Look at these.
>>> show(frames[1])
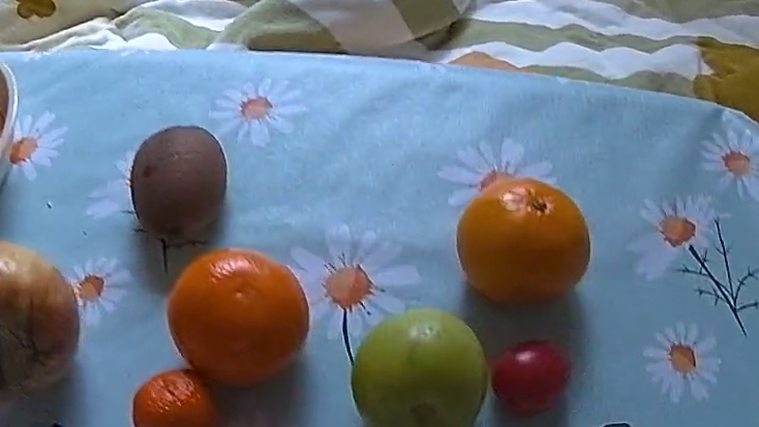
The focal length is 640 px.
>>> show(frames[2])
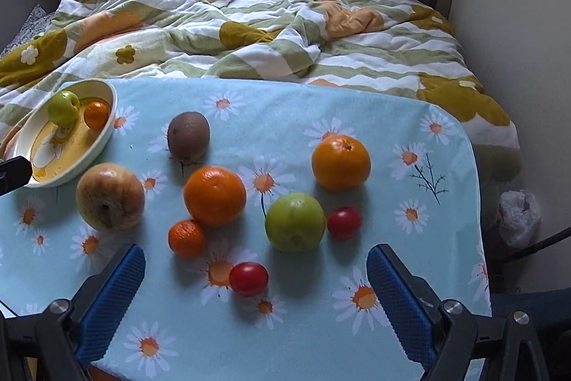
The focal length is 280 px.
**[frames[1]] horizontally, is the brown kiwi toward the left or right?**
left

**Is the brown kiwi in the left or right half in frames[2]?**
left

